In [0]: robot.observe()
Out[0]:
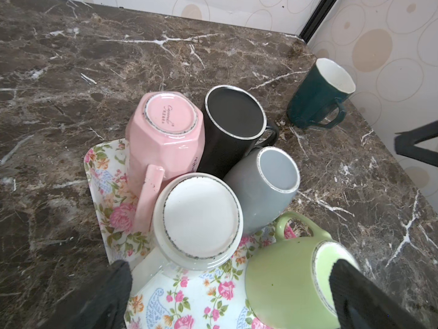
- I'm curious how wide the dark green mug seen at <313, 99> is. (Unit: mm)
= 95
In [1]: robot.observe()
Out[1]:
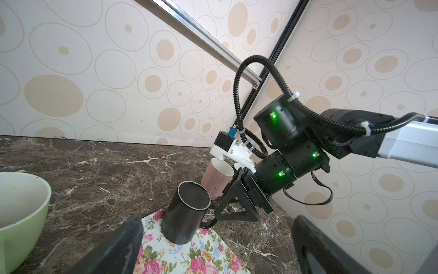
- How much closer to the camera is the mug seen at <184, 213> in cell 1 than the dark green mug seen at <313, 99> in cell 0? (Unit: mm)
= 69
